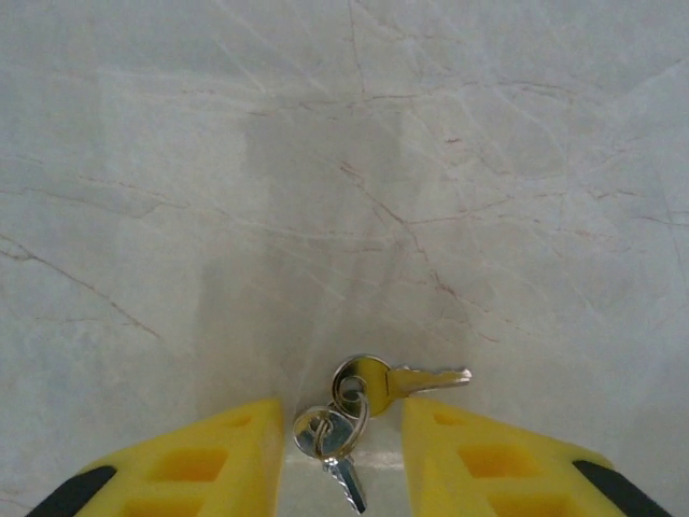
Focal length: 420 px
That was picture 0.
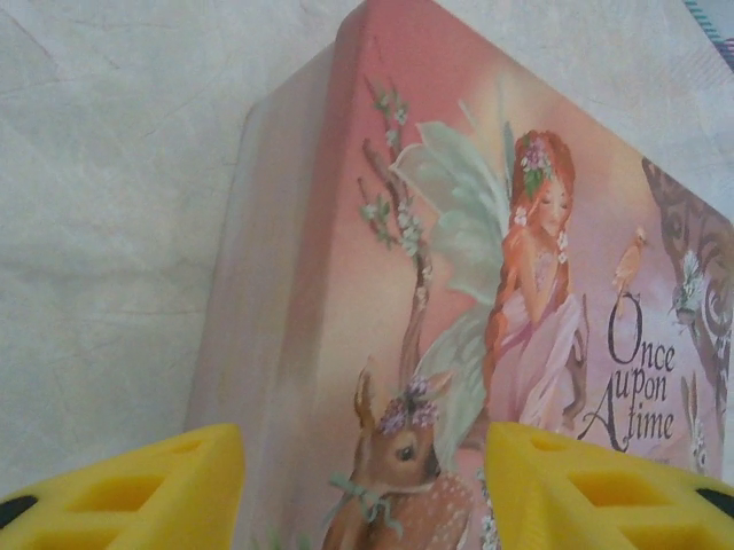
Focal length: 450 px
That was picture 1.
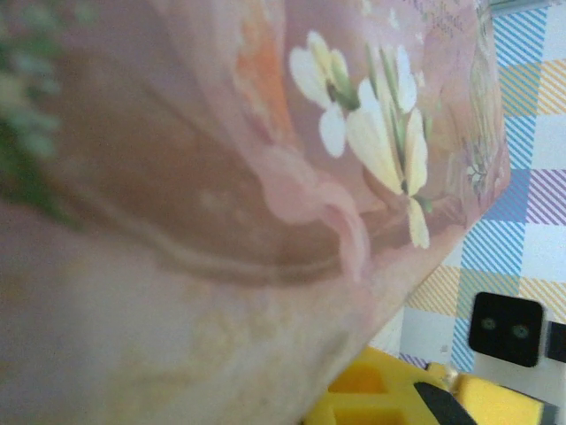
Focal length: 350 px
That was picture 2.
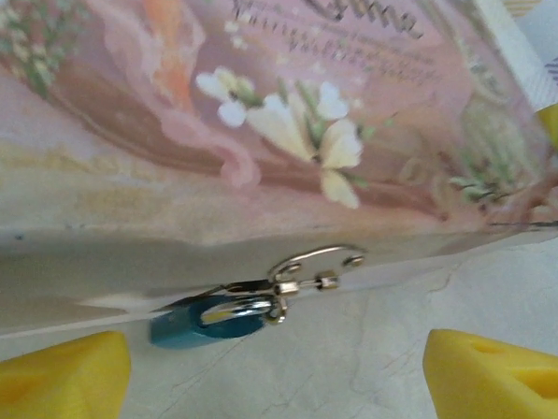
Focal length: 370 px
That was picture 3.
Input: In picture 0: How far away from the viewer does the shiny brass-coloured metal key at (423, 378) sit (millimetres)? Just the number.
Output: 92
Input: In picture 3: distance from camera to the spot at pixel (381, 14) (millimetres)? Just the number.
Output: 113
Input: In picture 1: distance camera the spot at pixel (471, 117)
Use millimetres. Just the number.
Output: 118
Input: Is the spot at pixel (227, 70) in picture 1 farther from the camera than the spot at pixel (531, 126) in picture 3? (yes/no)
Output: yes
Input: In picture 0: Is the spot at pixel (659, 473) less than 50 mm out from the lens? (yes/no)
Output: no
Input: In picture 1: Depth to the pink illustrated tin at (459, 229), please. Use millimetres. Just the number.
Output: 115
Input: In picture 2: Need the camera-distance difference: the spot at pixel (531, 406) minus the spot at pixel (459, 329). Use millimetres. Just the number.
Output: -458
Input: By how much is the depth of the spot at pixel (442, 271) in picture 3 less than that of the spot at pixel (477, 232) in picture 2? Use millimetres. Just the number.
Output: 386
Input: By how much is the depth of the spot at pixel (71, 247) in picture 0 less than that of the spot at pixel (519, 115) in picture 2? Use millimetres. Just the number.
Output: 494
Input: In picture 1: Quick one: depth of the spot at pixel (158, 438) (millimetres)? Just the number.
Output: 156
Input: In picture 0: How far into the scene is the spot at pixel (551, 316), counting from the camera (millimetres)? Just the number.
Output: 91
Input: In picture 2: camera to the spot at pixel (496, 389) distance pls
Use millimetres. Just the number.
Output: 149
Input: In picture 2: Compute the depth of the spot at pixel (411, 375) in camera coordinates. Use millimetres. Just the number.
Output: 64
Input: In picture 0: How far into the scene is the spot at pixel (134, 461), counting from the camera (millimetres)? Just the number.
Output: 65
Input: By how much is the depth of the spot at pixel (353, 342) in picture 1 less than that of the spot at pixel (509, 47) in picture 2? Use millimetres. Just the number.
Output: 495
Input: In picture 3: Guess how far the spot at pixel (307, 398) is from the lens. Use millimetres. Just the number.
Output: 140
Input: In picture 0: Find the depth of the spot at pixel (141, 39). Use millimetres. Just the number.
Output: 75
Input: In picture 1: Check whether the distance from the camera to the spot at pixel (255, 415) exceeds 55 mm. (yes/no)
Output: yes
